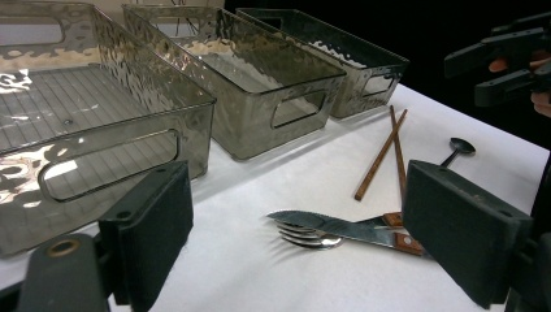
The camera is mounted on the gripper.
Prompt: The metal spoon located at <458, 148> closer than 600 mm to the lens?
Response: yep

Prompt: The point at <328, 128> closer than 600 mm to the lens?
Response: yep

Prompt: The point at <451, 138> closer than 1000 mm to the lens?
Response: yep

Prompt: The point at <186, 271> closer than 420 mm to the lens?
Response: yep

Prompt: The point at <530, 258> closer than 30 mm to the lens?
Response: nope

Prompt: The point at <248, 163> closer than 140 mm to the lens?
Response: nope

